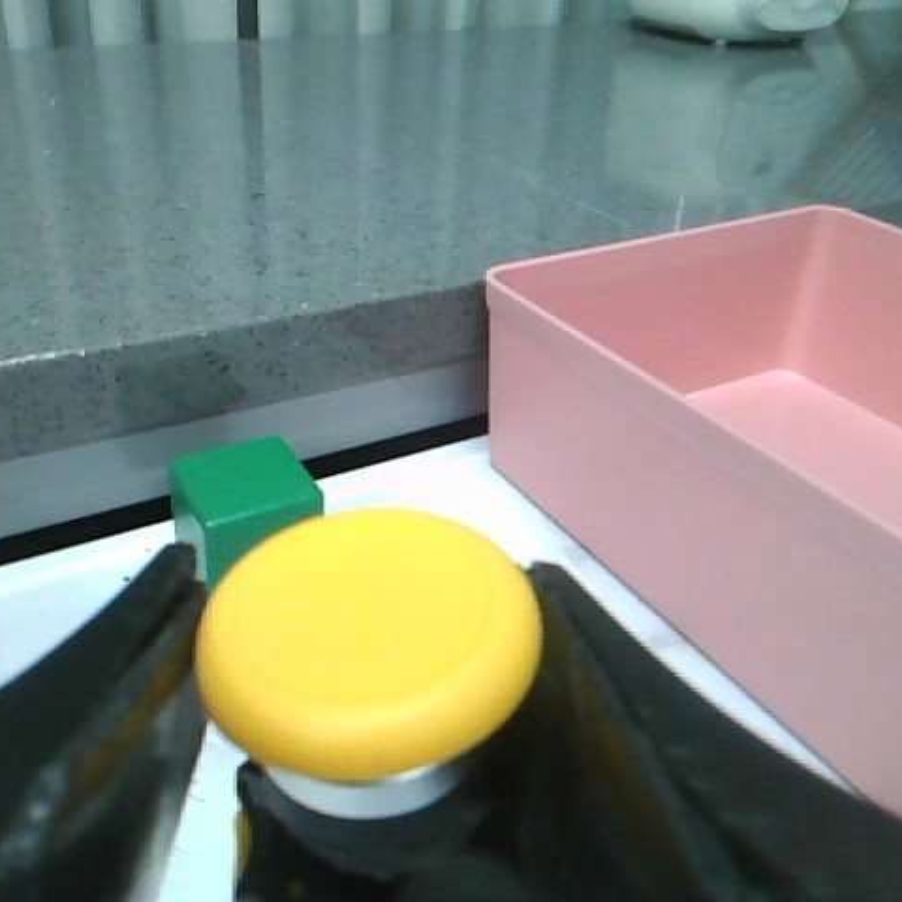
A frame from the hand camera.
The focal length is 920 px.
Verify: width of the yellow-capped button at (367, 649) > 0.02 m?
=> yes
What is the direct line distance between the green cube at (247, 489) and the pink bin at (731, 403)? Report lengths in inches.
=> 11.9 in
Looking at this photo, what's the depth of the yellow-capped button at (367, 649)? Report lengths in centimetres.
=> 9.7 cm
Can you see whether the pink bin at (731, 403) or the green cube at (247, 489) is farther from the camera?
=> the pink bin
